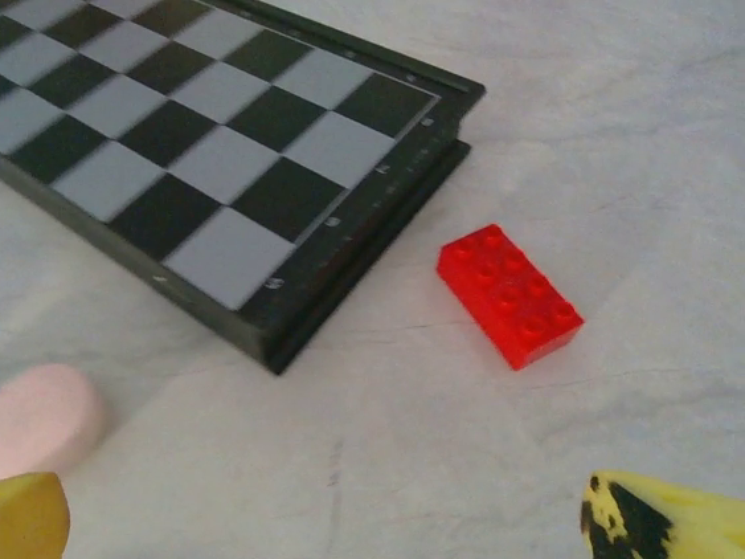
**Question:** What lateral offset separates the red toy brick from the gripper's fingertips?
A. 83mm to the left
B. 83mm to the right
**Answer:** B.

**Question:** How far ahead along the tool axis is the red toy brick from the TCP?
A. 137mm
B. 74mm
**Answer:** A.

